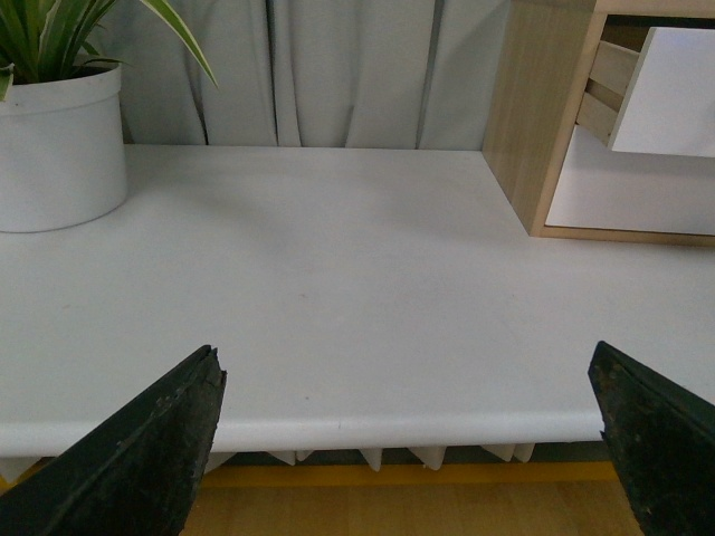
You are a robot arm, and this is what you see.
How far sideways must you move the gripper to be aligned with the white plant pot located at [56, 146]? Round it.
Answer: Approximately 0.28 m to the left.
What's the approach-axis offset to the white plant pot located at [56, 146] from the fingertips? Round it.
Answer: About 0.32 m, forward only.
